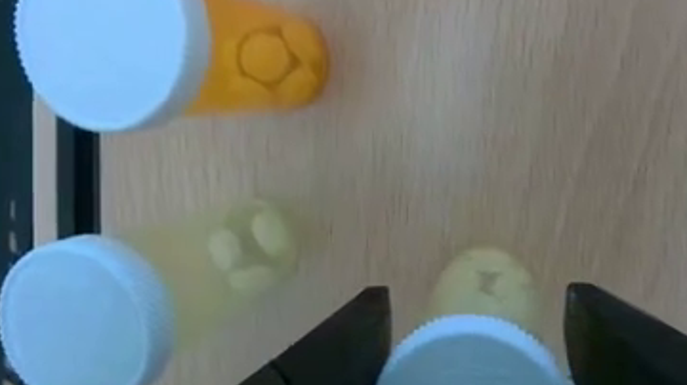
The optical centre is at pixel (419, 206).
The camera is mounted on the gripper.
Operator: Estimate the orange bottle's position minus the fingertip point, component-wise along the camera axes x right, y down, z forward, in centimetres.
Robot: (-4.9, -4.1, -3.1)
